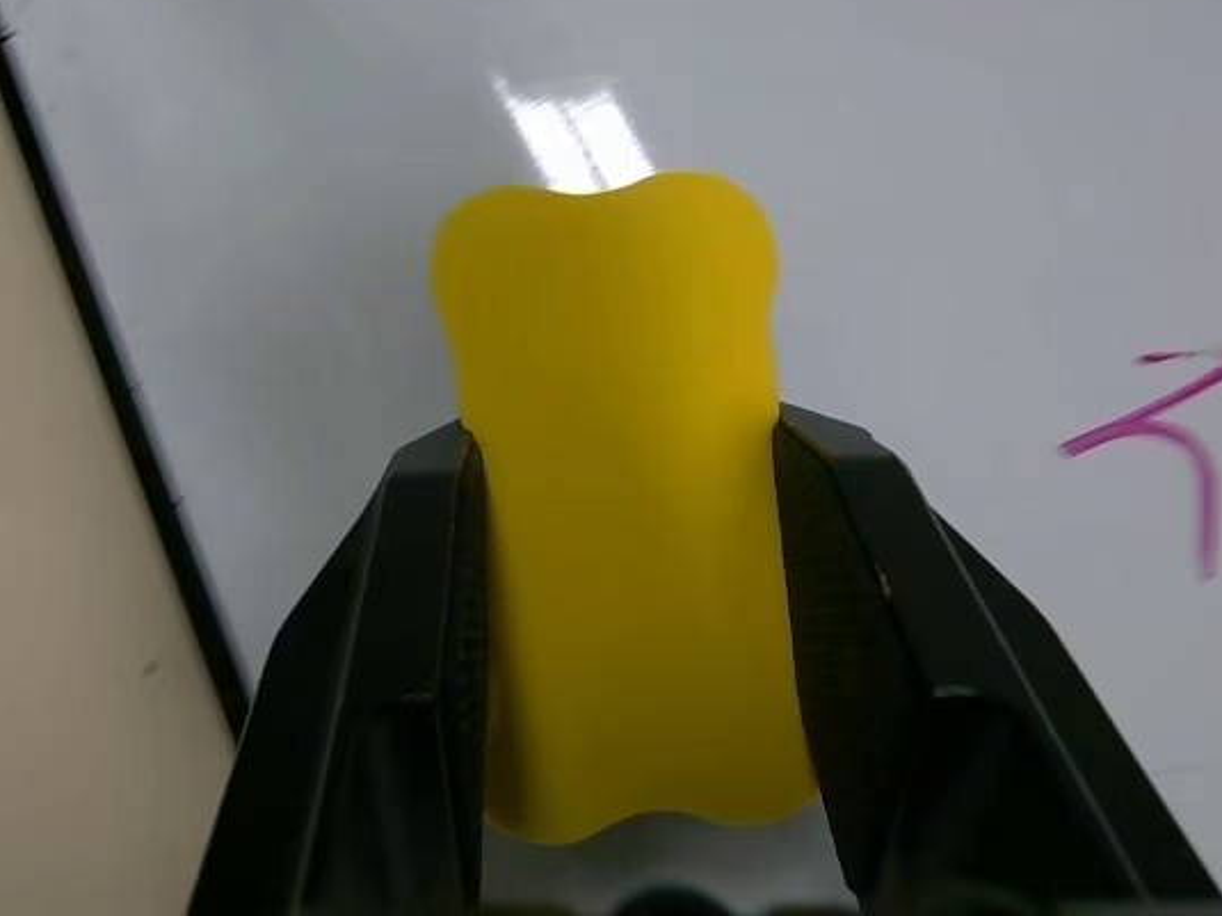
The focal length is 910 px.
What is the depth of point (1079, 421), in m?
0.114
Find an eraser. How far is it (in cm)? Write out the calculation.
Pixel: (611, 325)
Edges: (598, 195), (653, 809)
Size in the image = sqrt((653 - 598)^2 + (809 - 195)^2) = 616 px
Real size: about 6.0 cm
Depth = focal length * real size / size in the image = 910 * 6.0 / 616 = 8.9 cm
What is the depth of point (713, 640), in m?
0.085
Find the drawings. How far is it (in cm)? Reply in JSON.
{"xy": [1147, 426], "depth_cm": 11.3}
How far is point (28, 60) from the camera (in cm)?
13.6
